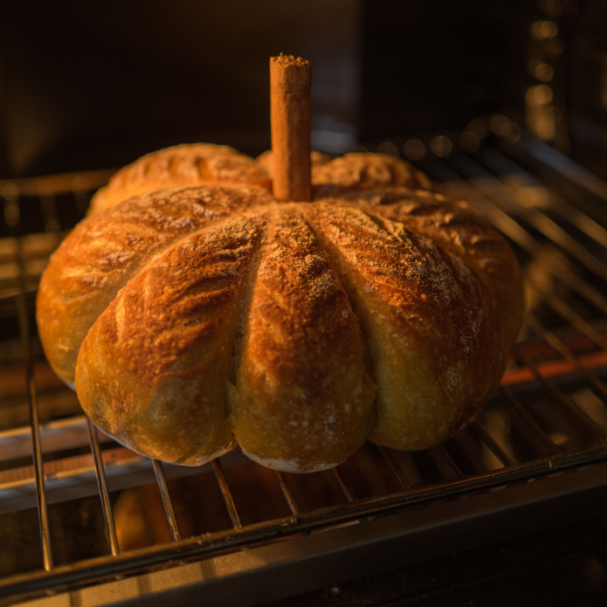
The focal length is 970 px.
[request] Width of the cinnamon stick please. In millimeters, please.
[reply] 17 mm.
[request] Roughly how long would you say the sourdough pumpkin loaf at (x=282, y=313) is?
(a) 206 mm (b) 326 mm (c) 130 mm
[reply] a
